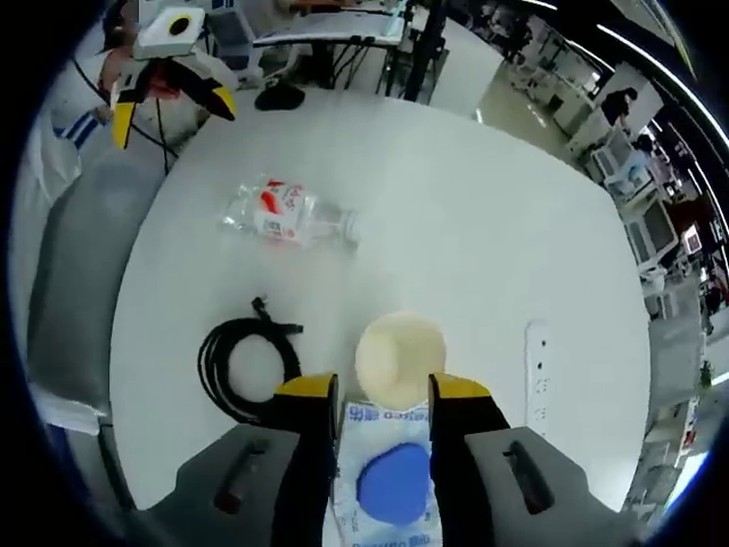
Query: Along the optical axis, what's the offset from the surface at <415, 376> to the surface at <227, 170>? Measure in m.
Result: 0.12 m
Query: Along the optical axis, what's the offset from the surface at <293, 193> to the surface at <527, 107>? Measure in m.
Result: 2.31 m
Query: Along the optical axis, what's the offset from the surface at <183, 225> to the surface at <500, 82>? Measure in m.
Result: 2.52 m
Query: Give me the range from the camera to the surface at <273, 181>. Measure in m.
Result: 0.23 m
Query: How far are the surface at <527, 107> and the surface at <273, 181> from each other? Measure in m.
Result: 4.02 m
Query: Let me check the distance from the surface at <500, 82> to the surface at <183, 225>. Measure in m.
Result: 4.52 m
